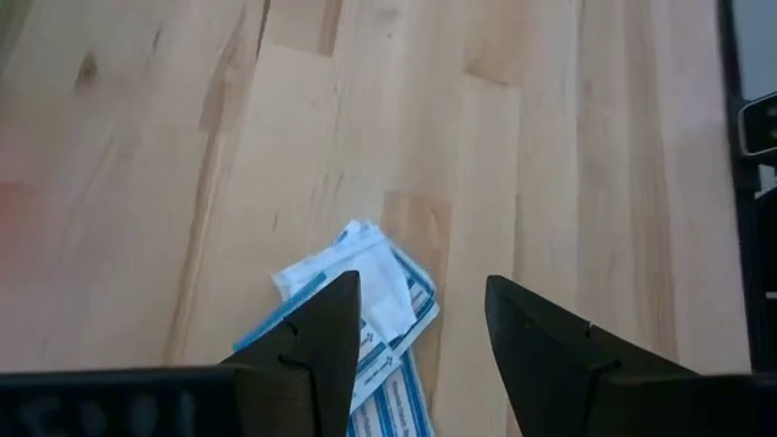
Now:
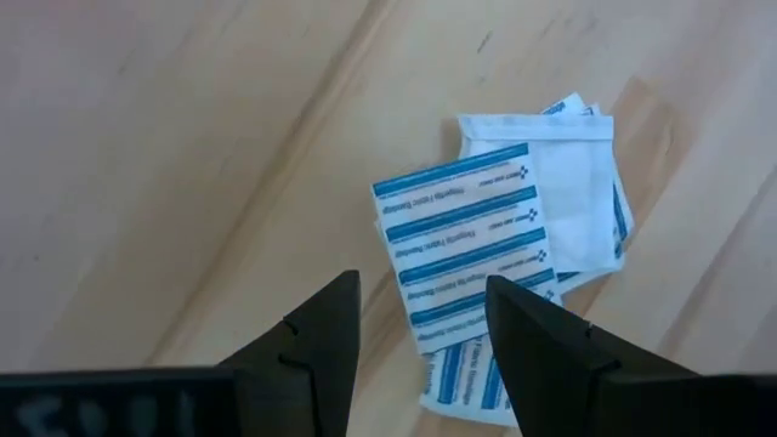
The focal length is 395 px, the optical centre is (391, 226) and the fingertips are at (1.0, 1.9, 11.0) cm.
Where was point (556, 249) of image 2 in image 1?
[379, 327]
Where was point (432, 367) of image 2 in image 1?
out of view
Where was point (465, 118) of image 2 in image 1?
[278, 274]
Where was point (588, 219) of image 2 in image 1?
[391, 297]
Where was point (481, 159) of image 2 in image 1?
[297, 295]
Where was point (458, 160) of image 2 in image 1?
[283, 303]
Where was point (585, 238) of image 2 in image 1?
[400, 309]
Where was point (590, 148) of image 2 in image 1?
[371, 252]
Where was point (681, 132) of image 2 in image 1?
[439, 207]
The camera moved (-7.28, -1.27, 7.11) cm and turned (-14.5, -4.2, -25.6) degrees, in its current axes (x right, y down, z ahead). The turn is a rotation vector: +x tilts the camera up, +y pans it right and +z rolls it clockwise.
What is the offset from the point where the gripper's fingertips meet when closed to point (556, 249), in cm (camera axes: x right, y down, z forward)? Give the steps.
Match in image 1: (379, 327)
Lens distortion: small
With the camera's turn undone = (379, 327) rotated by (14.5, 4.2, 25.6) degrees = (388, 220)
Parallax in x = 388 - 556 = -168 px
Pixels from centre = 388 - 391 = -3 px
Depth = (focal length * move right - pixels from centre * move ahead) / parallax = (395 * (-7.28) - (-3) * 7.11) / (-168) = (-2875.6 - (-21.33)) / (-168) = -2854.27 / (-168) = 17.0 cm
Right of the camera = (x - centre x) * depth / focal length = (556 - 391) * 17.0 / 395 = 7.1 cm
Down from the camera = (y - centre y) * depth / focal length = (249 - 226) * 17.0 / 395 = 1.0 cm
Offset = (right, down, depth) - fingertips = (7.1, 1.0, 17.0) - (1.0, 1.9, 11.0) = (6.1, -0.9, 6.0) cm
Between the fingers? no
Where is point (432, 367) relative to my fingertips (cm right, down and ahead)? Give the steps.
Match in image 1: out of view, so can't triangulate
Depth by eye: about 17.6 cm
Right of the camera = (x - centre x) * depth / focal length = (432 - 391) * 17.6 / 395 = 1.8 cm
Down from the camera = (y - centre y) * depth / focal length = (367 - 226) * 17.6 / 395 = 6.3 cm
Offset = (right, down, depth) - fingertips = (1.8, 6.3, 17.6) - (1.0, 1.9, 11.0) = (0.8, 4.4, 6.6) cm
Between the fingers? no
